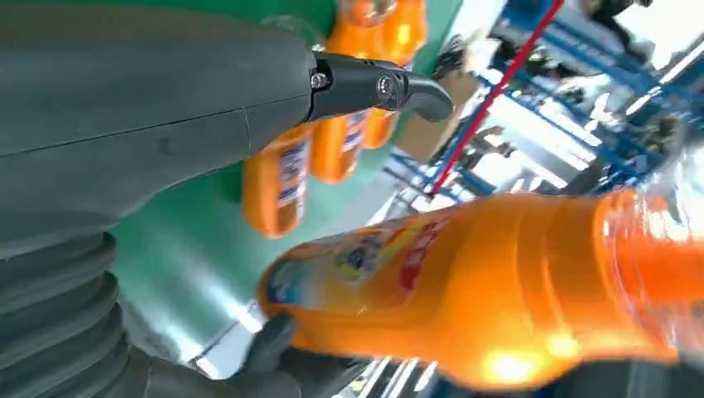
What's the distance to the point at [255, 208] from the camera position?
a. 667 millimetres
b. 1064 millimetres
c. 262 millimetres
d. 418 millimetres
d. 418 millimetres
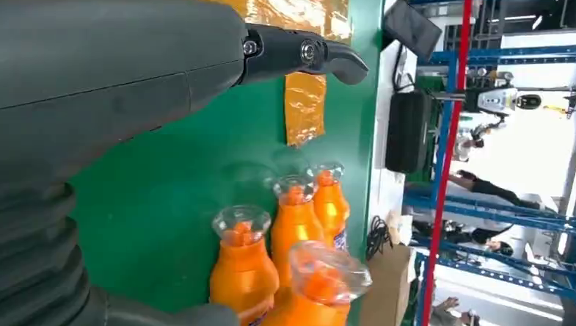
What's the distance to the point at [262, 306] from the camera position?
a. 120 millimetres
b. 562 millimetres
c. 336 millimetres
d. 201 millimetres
c. 336 millimetres
